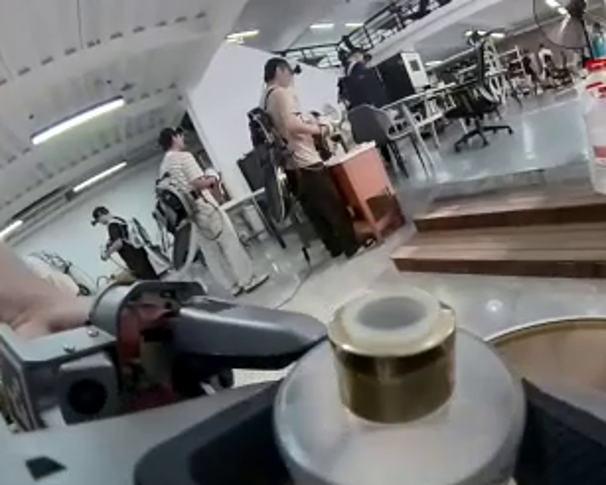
Q1. Need depth of the point at 595,342 from the camera. Use m. Roughly is fine. Tell me briefly.
A1. About 0.3 metres from the camera.

Q2. Is the distance from the camera to the point at 218,140 greater than the distance to the point at 561,243? Yes or no?
A2. Yes.

Q3. Give me the range from the camera to the point at 374,158. Use m. Roughly is fine. Answer in a sentence.
A3. It's about 2.4 metres away.

